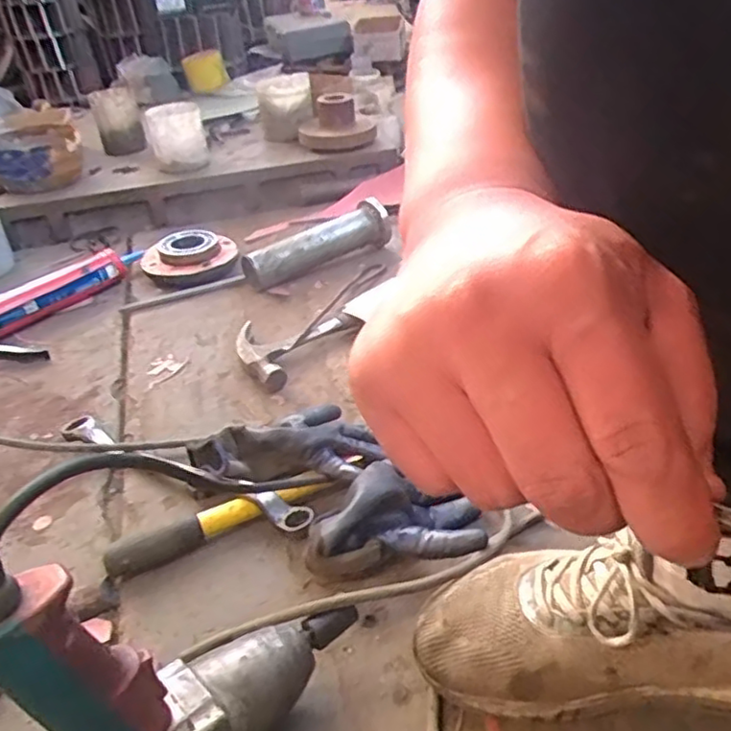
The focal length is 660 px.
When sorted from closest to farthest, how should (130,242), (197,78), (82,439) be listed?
(82,439), (130,242), (197,78)

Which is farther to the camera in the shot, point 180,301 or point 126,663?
point 180,301

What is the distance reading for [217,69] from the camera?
192.2 cm

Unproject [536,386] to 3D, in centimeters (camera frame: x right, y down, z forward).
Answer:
(4.6, 0.5, 17.4)

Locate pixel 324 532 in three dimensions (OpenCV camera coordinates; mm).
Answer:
(-34, 140, 547)

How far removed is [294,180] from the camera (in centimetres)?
128.6

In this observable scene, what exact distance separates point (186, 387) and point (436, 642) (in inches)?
18.71

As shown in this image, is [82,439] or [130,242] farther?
[130,242]

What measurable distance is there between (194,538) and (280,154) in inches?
35.67

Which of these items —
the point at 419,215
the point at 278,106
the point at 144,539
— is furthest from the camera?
the point at 278,106

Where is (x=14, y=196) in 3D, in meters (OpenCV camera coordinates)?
(-0.656, -0.317, 1.225)

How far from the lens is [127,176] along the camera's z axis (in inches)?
50.30

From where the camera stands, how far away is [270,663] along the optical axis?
448mm

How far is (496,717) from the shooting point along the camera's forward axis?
1.530 feet

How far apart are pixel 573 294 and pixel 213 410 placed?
65.6cm

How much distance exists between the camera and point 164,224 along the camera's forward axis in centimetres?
125.7

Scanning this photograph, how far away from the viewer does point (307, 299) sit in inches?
39.40

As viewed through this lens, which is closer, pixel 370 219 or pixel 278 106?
pixel 370 219

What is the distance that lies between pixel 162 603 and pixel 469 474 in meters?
0.453

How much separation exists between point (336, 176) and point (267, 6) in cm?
145.7

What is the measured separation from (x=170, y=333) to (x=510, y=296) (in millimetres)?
819

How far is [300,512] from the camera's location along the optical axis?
61.5 centimetres

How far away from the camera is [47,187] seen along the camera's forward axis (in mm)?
1239
